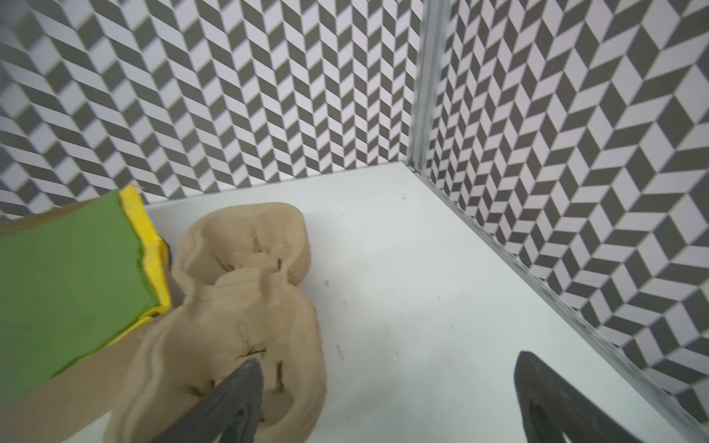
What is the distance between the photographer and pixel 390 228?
365 millimetres

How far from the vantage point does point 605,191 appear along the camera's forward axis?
266mm

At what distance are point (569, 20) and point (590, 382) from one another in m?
0.339

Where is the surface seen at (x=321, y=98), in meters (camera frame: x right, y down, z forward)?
(-0.075, -0.208, 0.425)

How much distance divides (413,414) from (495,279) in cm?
18.6

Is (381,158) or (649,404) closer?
(649,404)

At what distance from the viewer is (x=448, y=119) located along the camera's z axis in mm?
447

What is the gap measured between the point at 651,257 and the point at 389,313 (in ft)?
0.856

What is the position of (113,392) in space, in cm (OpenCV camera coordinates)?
(-18.2, 11.0, 17.9)

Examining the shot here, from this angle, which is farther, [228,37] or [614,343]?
[228,37]

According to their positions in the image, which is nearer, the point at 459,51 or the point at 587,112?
the point at 587,112

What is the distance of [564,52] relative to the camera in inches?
10.76

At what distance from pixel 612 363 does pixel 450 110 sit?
0.383 metres

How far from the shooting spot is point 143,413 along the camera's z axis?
130mm

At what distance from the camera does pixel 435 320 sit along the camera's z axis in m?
0.256

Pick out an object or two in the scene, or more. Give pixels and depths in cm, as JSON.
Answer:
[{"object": "tan pulp carrier", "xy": [246, 306], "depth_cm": 18.4}]

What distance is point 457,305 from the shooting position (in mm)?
273

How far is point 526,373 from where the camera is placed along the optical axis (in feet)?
0.275
